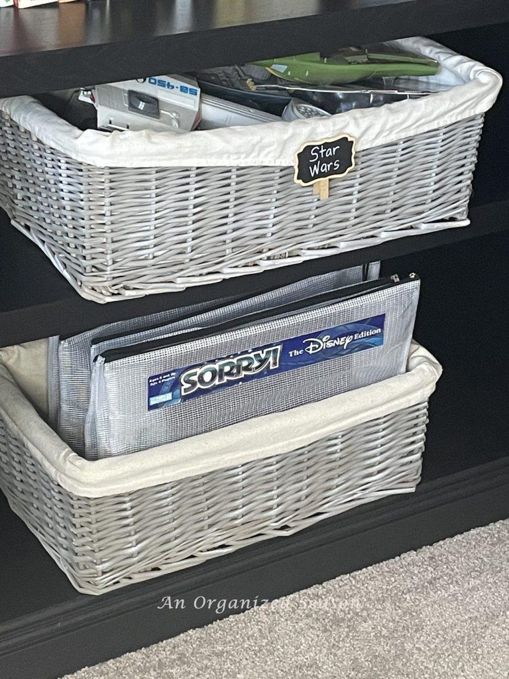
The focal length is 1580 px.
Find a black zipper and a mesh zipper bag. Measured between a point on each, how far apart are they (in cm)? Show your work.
Black zipper: at (258, 317), depth ~ 156.2 cm
Mesh zipper bag: at (254, 392), depth ~ 157.1 cm
Offset across the image ~ 7.4 cm
Depth offset = 157.1 - 156.2 = 0.9 cm
Distance = sqrt(offset across the image**2 + depth offset**2) = sqrt(7.4**2 + 0.9**2) = 7.5 cm
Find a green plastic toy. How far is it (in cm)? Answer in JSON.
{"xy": [348, 65], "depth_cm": 149.8}
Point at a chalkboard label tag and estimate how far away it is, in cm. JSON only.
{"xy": [323, 160], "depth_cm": 144.5}
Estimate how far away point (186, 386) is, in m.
1.522
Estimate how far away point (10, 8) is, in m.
1.367
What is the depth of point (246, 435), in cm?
155.1
